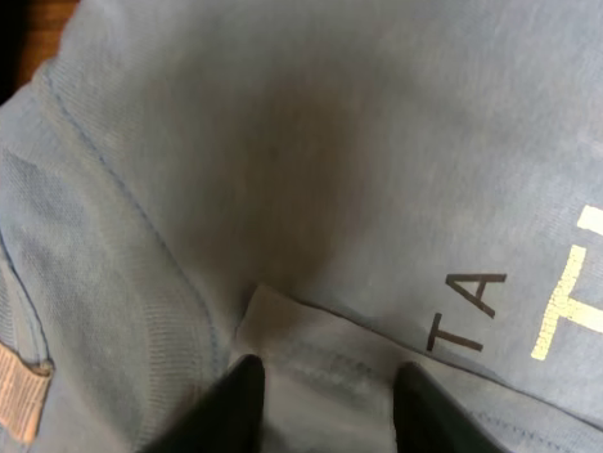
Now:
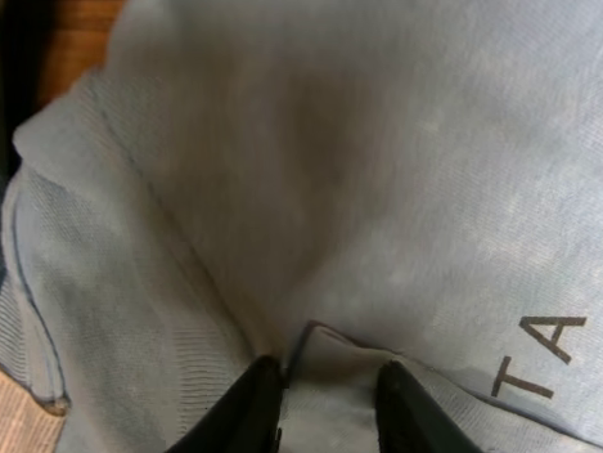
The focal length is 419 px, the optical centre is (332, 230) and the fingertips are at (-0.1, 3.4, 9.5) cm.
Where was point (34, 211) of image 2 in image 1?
[9, 186]
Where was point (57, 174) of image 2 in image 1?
[26, 152]
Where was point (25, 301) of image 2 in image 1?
[6, 268]
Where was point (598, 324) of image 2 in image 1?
[517, 280]
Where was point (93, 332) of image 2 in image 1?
[69, 297]
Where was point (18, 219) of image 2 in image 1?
out of view
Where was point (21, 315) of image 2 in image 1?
[5, 283]
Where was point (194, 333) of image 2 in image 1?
[158, 297]
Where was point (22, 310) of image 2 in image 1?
[5, 277]
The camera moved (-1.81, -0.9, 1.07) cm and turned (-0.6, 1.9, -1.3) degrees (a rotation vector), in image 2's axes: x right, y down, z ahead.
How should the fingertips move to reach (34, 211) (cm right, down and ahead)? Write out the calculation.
Same point in image 1: (9, 186)
Lens distortion: small
Corrected for the turn = (9, 186) rotated by (0.6, -1.9, 1.3) degrees = (-13, 173)
Disparity in x = -13 - 34 = -47 px
Pixels from centre = -13 - 332 = -345 px
Depth = (focal length * move right - pixels from centre * move ahead) / disparity = (419 * (-1.81) - (-345) * 1.07) / (-47) = (-758.39 - (-369.15)) / (-47) = -389.24 / (-47) = 8.3 cm
Right of the camera = (x - centre x) * depth / focal length = (34 - 332) * 8.3 / 419 = -5.9 cm
Down from the camera = (y - centre y) * depth / focal length = (211 - 230) * 8.3 / 419 = -0.4 cm
From the fingertips = (right, down, depth) - fingertips = (-5.9, -0.4, 8.3) - (-0.1, 3.4, 9.5) = (-5.8, -3.8, -1.2) cm
Between the fingers? no
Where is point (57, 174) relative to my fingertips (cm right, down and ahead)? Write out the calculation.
Same point in image 1: (26, 152)
Lens distortion: small
Corrected for the turn = (26, 152) rotated by (0.6, -1.9, 1.3) degrees = (5, 138)
Disparity in x = 5 - 57 = -52 px
Pixels from centre = 5 - 332 = -327 px
Depth = (focal length * move right - pixels from centre * move ahead) / disparity = (419 * (-1.81) - (-327) * 1.07) / (-52) = (-758.39 - (-349.89)) / (-52) = -408.5 / (-52) = 7.9 cm
Right of the camera = (x - centre x) * depth / focal length = (57 - 332) * 7.9 / 419 = -5.2 cm
Down from the camera = (y - centre y) * depth / focal length = (174 - 230) * 7.9 / 419 = -1.1 cm
From the fingertips = (right, down, depth) - fingertips = (-5.2, -1.1, 7.9) - (-0.1, 3.4, 9.5) = (-5.1, -4.5, -1.6) cm
Between the fingers? no
